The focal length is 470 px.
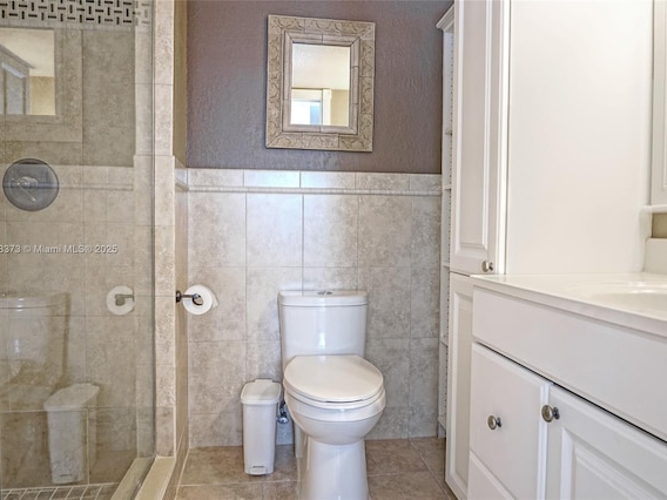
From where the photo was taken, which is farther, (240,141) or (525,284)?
(240,141)

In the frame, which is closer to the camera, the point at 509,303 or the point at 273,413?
the point at 509,303

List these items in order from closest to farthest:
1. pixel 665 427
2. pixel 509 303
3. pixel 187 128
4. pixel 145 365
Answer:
pixel 665 427 → pixel 509 303 → pixel 145 365 → pixel 187 128

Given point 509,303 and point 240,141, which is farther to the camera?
point 240,141

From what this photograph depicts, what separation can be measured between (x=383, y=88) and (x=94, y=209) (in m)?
1.38

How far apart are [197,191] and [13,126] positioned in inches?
35.1

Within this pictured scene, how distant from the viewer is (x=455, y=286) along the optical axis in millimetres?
1611

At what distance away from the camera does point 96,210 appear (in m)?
1.53

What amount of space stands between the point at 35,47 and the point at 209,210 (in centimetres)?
91

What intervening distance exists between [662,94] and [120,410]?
197 cm

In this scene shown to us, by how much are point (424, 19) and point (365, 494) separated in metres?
2.08

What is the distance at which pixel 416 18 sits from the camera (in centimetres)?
224

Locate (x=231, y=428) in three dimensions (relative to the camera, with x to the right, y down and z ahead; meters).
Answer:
(-0.47, 0.83, 2.20)

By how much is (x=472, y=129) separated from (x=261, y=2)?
4.06ft

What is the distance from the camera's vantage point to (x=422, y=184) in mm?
2256

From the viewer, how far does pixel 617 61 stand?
53.5 inches

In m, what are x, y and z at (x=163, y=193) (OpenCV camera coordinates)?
(-0.65, -0.22, 1.84)

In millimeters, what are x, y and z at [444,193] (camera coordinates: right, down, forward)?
(515, -264, 2185)

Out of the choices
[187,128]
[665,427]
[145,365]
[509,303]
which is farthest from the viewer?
[187,128]

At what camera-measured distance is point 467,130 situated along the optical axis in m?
1.54

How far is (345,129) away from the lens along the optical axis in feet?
7.21

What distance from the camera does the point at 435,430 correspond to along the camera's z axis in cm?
233

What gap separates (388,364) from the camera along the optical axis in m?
2.28
